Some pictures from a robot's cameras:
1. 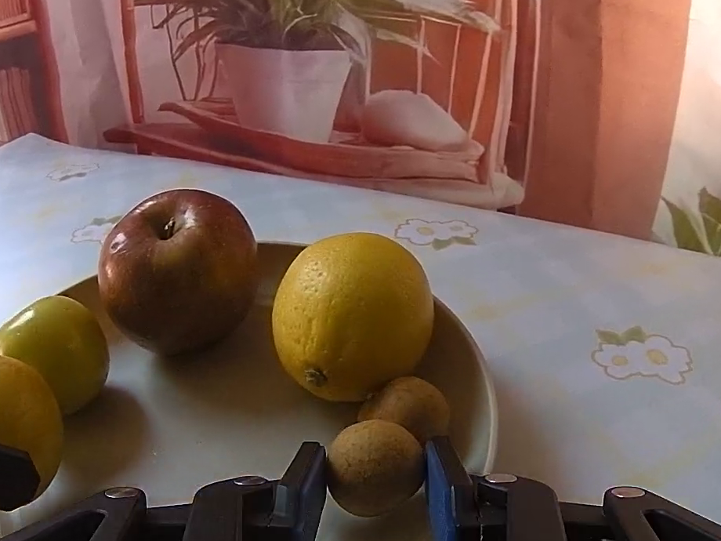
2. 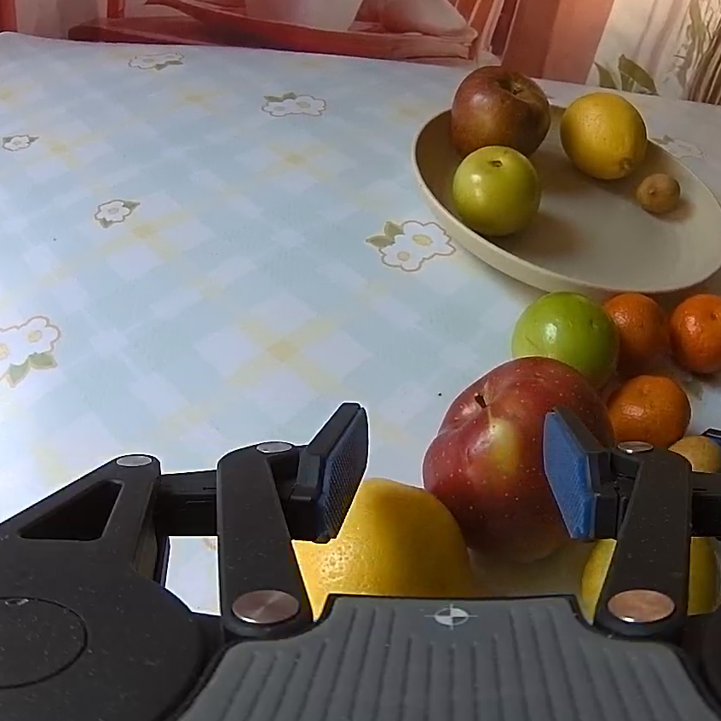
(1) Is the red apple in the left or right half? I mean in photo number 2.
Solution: right
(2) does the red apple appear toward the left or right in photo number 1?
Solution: left
